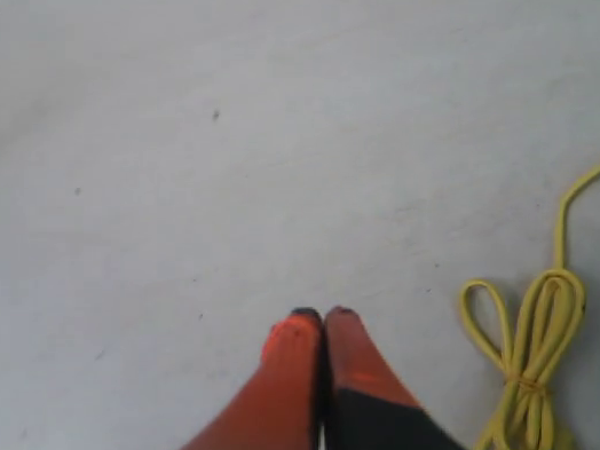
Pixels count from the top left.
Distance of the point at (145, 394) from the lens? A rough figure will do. Around 277 mm.
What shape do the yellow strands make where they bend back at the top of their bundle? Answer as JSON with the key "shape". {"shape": "loop"}
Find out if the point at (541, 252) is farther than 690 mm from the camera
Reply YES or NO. NO.
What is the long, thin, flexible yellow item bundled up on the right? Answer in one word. Cable
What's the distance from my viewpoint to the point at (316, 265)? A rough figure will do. Around 294 mm.
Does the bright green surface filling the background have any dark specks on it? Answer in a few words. Yes, but the surface is pale grey.
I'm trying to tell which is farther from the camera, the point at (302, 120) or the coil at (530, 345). The point at (302, 120).
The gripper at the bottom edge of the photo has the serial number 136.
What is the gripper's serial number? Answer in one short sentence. The gripper's serial number is 136.
